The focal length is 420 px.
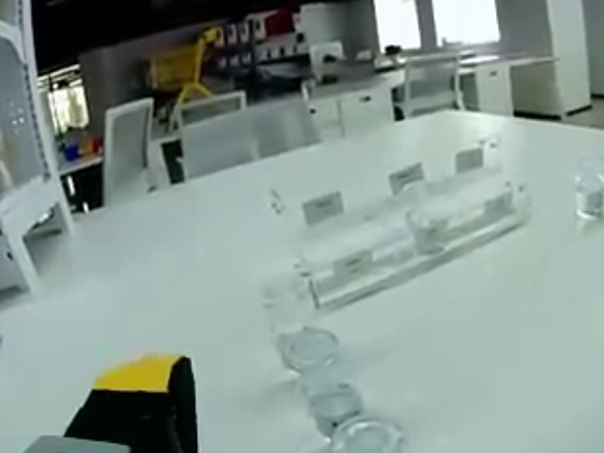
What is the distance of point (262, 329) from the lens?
0.473 metres

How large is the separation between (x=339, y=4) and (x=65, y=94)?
13.409ft

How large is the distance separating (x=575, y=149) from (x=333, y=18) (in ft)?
17.659

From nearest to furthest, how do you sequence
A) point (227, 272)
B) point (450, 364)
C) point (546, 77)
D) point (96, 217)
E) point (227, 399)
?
1. point (450, 364)
2. point (227, 399)
3. point (227, 272)
4. point (96, 217)
5. point (546, 77)

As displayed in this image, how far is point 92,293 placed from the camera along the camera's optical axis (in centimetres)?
64.3

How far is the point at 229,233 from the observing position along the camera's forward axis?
76.8 centimetres

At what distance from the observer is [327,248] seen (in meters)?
0.502

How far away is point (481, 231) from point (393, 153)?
0.550m

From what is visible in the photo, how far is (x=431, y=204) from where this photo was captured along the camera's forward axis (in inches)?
20.72

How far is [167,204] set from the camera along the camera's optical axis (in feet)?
3.433

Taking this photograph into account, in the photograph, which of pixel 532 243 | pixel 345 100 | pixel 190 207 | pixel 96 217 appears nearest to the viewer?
pixel 532 243

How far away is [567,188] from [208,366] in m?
0.610

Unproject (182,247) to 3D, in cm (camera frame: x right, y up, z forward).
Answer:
(-22.4, -4.3, 75.6)

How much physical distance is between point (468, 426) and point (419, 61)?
2.856 meters

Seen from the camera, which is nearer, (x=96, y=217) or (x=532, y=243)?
(x=532, y=243)

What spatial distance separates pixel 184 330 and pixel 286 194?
47.1 centimetres

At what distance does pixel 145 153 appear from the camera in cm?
177.9

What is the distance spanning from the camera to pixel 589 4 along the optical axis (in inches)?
148.81

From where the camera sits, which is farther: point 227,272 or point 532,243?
point 227,272

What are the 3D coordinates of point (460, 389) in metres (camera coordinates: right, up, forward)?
(0.123, -0.142, 0.314)

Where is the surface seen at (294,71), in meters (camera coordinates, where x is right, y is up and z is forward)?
(-0.171, 2.116, 5.493)

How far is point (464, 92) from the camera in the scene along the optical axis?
3.023m

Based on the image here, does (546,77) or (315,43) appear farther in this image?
(315,43)
